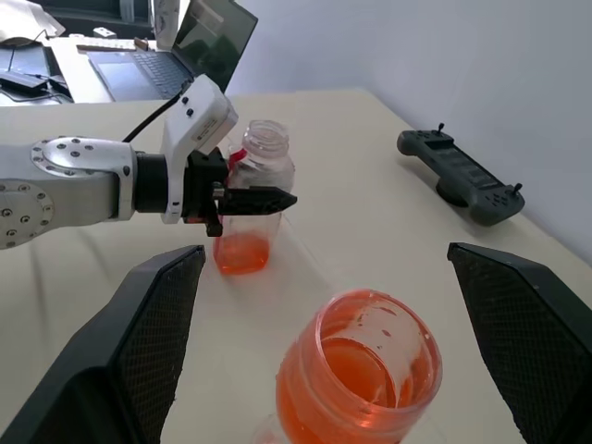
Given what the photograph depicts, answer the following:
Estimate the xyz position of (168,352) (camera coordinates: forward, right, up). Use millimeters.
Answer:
(75, -26, -27)

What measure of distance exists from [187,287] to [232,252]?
267 millimetres

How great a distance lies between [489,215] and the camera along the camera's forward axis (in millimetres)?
483

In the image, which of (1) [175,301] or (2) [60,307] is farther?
(2) [60,307]

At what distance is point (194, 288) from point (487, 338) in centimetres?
7.3

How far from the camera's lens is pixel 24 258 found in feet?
1.10

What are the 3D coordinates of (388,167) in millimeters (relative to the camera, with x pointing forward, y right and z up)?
(611, 161, 92)

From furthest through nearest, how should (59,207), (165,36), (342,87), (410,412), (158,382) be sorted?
1. (165,36)
2. (342,87)
3. (59,207)
4. (410,412)
5. (158,382)

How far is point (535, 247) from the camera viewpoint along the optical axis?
53.0cm

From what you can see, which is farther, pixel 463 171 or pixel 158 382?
pixel 463 171

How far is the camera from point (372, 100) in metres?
0.81

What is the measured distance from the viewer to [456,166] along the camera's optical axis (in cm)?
55.0

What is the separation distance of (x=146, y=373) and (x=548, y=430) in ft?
0.24

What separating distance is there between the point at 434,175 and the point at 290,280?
1.210 feet

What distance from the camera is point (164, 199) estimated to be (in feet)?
0.88

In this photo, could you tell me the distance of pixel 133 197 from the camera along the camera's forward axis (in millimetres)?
263

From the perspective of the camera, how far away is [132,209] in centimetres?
27.0
